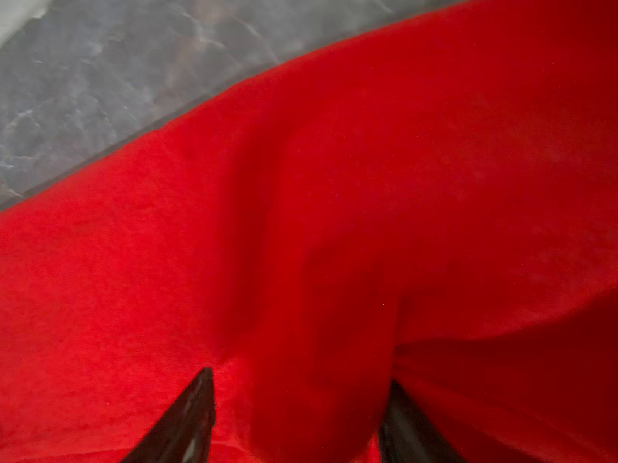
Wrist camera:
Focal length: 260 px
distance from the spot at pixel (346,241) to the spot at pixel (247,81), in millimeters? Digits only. 71
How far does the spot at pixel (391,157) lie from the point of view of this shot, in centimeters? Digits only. 9.0
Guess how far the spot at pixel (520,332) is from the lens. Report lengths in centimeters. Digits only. 7.9
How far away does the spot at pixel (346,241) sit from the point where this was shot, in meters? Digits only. 0.093
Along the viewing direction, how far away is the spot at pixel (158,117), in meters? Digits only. 0.115
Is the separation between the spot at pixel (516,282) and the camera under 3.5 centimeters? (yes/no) No.
